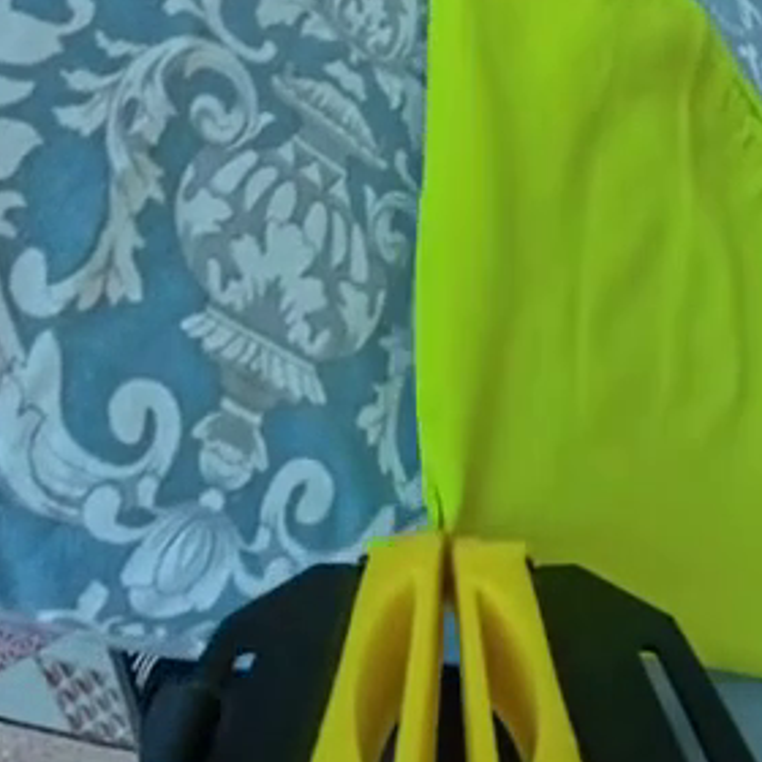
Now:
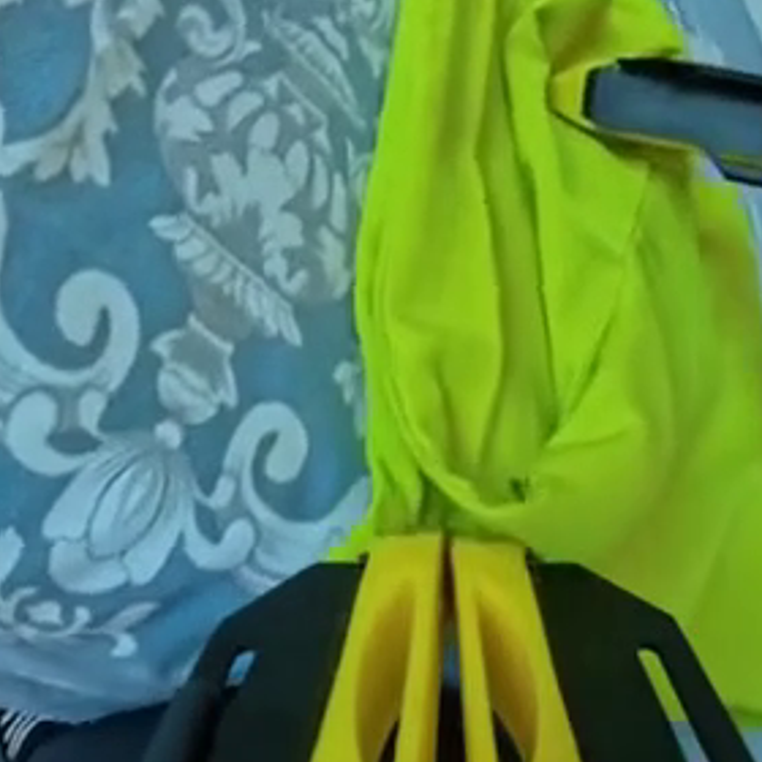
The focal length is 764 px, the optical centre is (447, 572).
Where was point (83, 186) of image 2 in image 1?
[119, 307]
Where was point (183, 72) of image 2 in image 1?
[200, 165]
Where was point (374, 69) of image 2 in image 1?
[392, 101]
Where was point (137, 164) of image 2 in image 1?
[164, 272]
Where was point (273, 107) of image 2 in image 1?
[289, 175]
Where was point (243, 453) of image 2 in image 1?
[276, 505]
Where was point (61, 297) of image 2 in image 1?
[112, 407]
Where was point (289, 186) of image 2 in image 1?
[309, 251]
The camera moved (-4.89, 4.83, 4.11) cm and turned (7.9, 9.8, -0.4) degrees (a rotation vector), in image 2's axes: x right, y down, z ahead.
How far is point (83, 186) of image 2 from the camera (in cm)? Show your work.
Match in image 1: (119, 307)
Lens distortion: too large to triangulate
Depth by eye ~ 18.5 cm
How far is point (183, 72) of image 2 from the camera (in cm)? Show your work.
Match in image 1: (200, 165)
Lens distortion: too large to triangulate
Depth by eye ~ 21.6 cm
